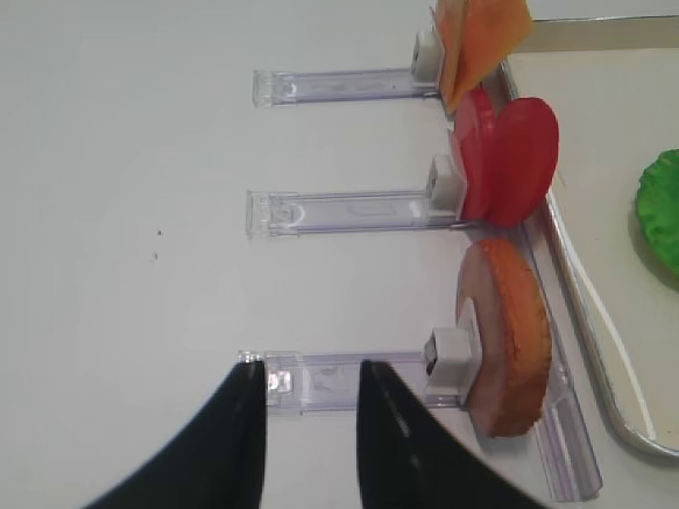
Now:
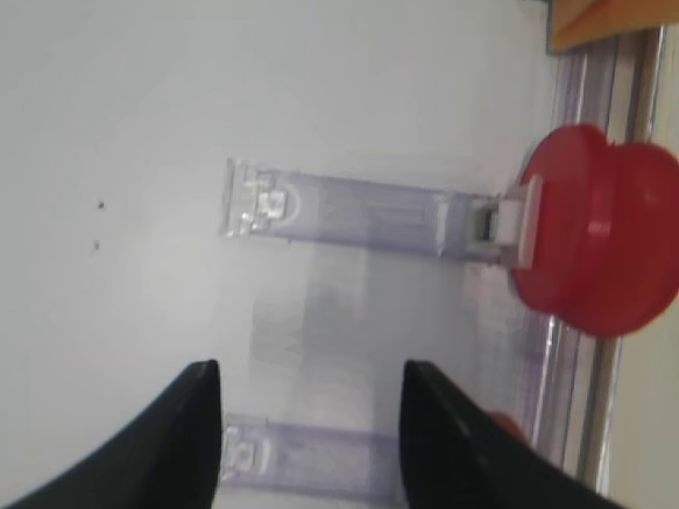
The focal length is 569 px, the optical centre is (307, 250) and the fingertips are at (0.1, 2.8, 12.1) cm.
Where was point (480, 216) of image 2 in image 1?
[429, 185]
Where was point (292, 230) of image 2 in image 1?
[300, 226]
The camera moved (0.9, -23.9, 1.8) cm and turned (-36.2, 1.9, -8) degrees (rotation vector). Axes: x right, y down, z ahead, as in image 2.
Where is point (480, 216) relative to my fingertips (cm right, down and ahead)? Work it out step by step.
In image 1: (429, 185)
Lens distortion: small
Corrected for the turn = (429, 185) rotated by (36.2, -1.9, 8) degrees = (488, -244)
Shift in y = -244 - 216 = -460 px
Pixels from centre = -244 - 250 = -494 px
Depth = (focal length · move down - pixels from centre · move ahead) / shift = (569 · (-23.9) - (-494) · 1.8) / (-460) = (-13599.1 - (-889.2)) / (-460) = -12709.9 / (-460) = 27.6 cm
Right of the camera = (x - centre x) · depth / focal length = (480 - 307) · 27.6 / 569 = 8.4 cm
Down from the camera = (y - centre y) · depth / focal length = (216 - 250) · 27.6 / 569 = -1.6 cm
From the fingertips = (right, down, depth) - fingertips = (8.4, -1.6, 27.6) - (0.1, 2.8, 12.1) = (8.3, -4.4, 15.5) cm
If I closed now, would that point be between the fingertips? no
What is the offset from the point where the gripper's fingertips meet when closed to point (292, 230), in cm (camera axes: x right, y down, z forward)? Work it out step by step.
In image 1: (300, 226)
Lens distortion: small
Corrected for the turn = (300, 226) rotated by (36.2, -1.9, 8) degrees = (311, -206)
Shift in y = -206 - 230 = -436 px
Pixels from centre = -206 - 250 = -456 px
Depth = (focal length · move down - pixels from centre · move ahead) / shift = (569 · (-23.9) - (-456) · 1.8) / (-436) = (-13599.1 - (-820.8)) / (-436) = -12778.3 / (-436) = 29.3 cm
Right of the camera = (x - centre x) · depth / focal length = (292 - 307) · 29.3 / 569 = -0.8 cm
Down from the camera = (y - centre y) · depth / focal length = (230 - 250) · 29.3 / 569 = -1.0 cm
From the fingertips = (right, down, depth) - fingertips = (-0.8, -1.0, 29.3) - (0.1, 2.8, 12.1) = (-0.9, -3.8, 17.2) cm
If I closed now, would that point be between the fingertips? no
